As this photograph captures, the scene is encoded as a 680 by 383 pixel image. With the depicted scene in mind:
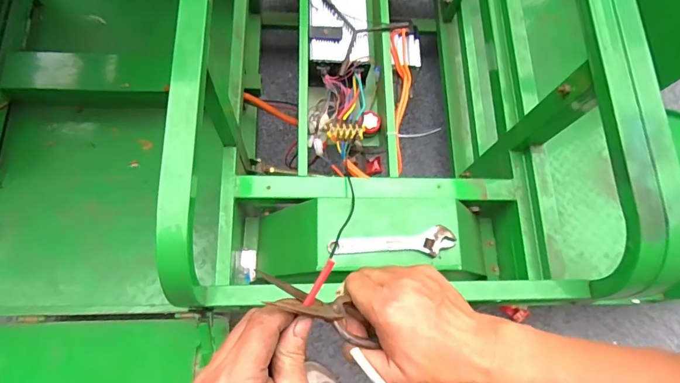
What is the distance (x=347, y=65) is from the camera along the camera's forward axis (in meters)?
0.99

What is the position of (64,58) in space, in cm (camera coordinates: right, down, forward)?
(-78.2, -37.7, 118.9)

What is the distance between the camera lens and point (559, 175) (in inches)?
53.52

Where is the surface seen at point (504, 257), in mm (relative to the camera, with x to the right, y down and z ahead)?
(394, 158, 1008)

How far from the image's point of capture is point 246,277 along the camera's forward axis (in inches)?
37.41

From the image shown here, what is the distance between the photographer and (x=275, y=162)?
4.840 ft

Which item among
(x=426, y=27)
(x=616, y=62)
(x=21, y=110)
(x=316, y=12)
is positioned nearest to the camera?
(x=616, y=62)

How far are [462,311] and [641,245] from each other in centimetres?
43.3

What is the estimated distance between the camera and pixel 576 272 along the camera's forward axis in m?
1.26

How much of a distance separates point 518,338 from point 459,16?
52.73 inches

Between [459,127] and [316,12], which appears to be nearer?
[316,12]

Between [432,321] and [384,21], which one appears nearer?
[432,321]

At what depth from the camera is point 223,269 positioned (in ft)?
2.72

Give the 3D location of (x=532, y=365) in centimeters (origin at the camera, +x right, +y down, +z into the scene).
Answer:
(13.7, 12.4, 30.0)

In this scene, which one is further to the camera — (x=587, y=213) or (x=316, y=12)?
(x=587, y=213)

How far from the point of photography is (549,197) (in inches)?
36.08

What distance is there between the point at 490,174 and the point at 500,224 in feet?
0.56

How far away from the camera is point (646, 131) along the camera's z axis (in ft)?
2.04

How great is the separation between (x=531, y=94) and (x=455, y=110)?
424 millimetres

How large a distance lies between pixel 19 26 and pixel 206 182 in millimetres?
754

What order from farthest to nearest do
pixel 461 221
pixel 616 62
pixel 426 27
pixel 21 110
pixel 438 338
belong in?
pixel 426 27 → pixel 21 110 → pixel 461 221 → pixel 616 62 → pixel 438 338

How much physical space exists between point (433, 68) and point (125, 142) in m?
1.13

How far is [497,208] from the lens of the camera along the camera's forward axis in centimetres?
103.1
